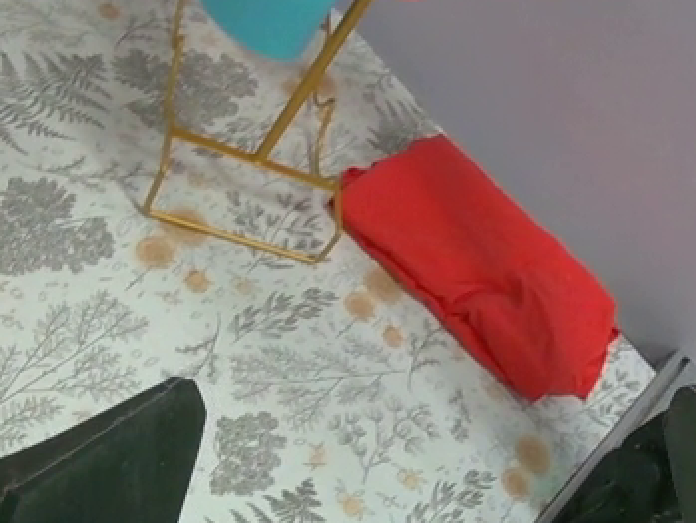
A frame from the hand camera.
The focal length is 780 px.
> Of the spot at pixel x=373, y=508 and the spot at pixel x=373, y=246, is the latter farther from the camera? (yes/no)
yes
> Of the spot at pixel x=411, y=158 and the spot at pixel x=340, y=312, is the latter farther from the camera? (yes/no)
no
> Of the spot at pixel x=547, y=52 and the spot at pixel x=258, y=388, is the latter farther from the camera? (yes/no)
no
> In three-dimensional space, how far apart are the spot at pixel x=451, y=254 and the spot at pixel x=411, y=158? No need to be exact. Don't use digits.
twelve centimetres
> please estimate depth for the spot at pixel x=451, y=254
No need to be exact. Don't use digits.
seventy-four centimetres
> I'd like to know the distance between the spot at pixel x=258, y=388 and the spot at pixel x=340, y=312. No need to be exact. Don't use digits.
eleven centimetres
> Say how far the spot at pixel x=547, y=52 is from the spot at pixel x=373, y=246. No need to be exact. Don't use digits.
thirty-two centimetres
